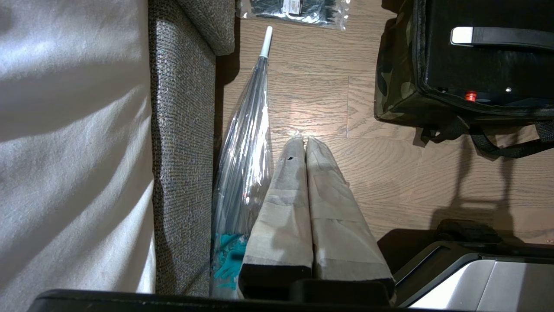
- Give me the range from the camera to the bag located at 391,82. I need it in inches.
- About 20.3 in.
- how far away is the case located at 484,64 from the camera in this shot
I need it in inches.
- About 17.3 in.
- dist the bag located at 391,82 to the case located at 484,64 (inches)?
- About 5.6 in.
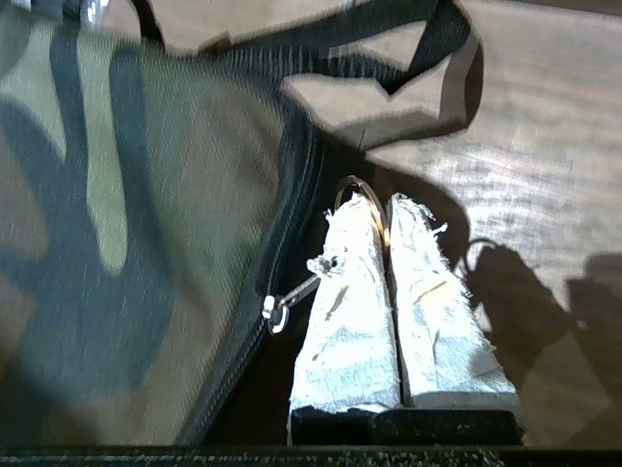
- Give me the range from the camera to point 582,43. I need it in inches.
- About 9.2 in.
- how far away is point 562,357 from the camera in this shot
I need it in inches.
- About 9.1 in.
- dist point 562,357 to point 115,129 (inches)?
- About 10.0 in.
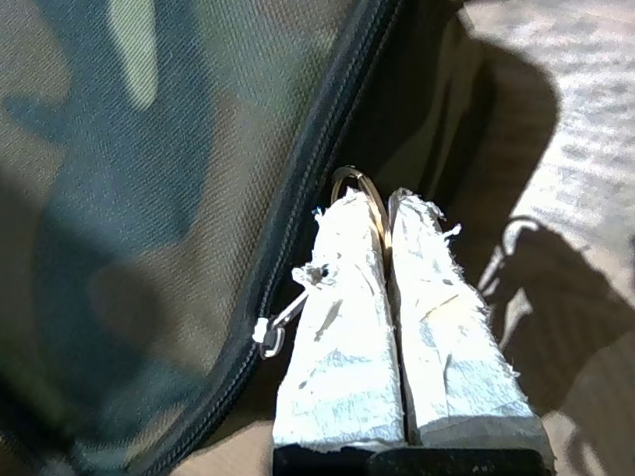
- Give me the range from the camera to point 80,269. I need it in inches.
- About 6.5 in.
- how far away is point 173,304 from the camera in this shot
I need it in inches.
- About 5.8 in.
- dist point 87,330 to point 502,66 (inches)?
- About 9.4 in.
